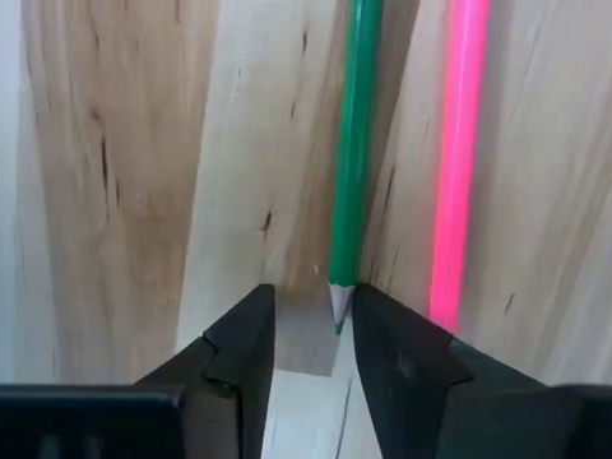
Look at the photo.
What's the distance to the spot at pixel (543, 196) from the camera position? 10.3 centimetres.
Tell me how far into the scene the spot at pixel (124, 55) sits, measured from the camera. 9.0 centimetres.
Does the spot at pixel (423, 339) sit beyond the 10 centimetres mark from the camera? No.
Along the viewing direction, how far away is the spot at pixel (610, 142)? 10.1 centimetres.
